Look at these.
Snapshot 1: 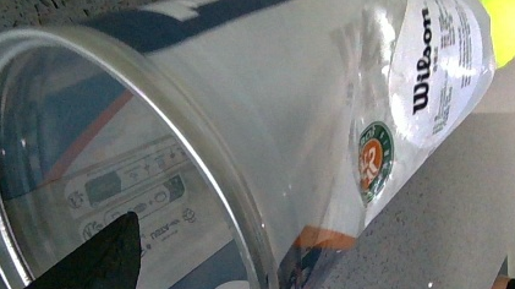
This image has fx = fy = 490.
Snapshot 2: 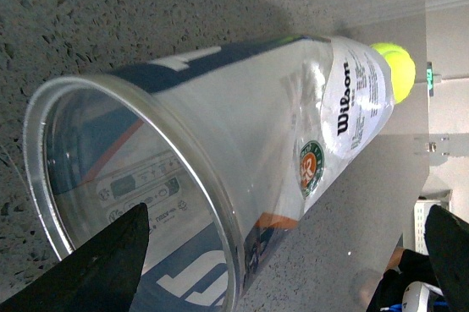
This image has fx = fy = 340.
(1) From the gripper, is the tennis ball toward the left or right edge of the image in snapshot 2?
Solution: right
